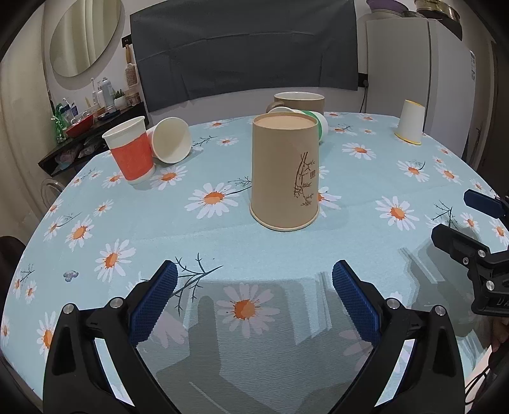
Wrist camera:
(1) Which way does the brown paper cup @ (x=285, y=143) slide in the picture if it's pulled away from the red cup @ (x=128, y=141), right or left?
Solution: right
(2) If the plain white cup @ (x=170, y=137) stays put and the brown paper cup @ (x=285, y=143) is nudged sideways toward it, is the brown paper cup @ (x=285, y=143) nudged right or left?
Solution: left
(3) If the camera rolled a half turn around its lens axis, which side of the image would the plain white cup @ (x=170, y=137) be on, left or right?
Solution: right
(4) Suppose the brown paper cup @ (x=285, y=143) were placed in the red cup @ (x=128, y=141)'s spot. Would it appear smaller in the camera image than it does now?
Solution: yes
